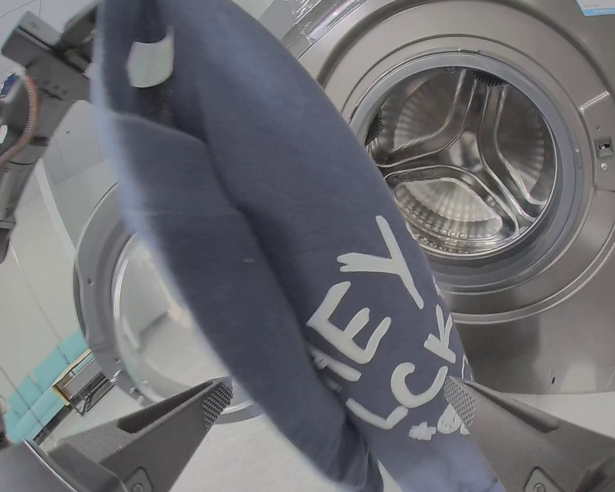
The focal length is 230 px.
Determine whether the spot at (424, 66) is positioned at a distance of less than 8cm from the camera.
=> no
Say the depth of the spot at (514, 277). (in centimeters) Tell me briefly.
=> Around 23cm.
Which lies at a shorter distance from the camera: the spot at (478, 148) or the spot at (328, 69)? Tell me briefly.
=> The spot at (328, 69).
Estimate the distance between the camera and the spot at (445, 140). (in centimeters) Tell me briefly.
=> Around 45cm.
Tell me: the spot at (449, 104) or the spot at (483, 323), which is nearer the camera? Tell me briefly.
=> Should be the spot at (483, 323).
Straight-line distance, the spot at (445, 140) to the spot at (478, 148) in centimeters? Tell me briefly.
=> The distance is about 8cm.
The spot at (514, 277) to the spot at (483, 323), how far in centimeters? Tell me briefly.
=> Estimated: 10cm.
